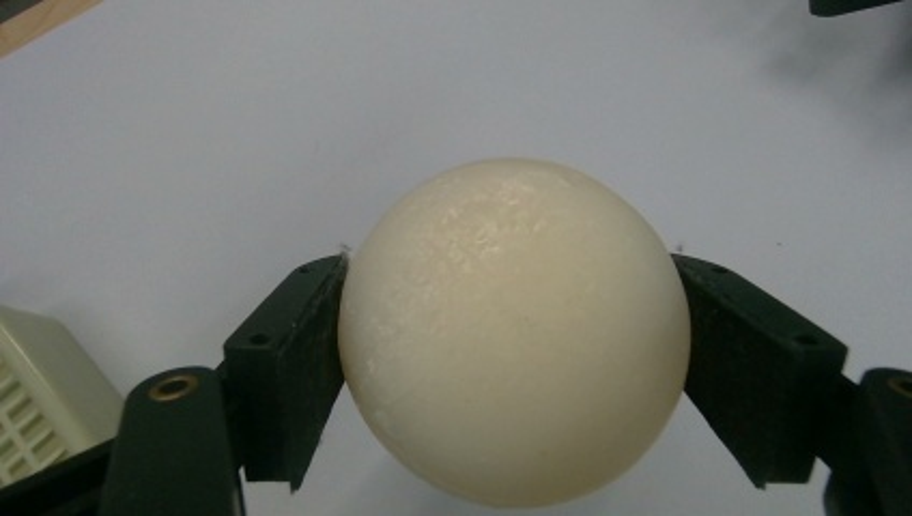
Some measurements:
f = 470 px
Q: Determine the physical width of the cream-white ball located at (515, 321).
A: 0.061 metres.
Q: please estimate depth for the cream-white ball located at (515, 321)
A: 0.074 metres.
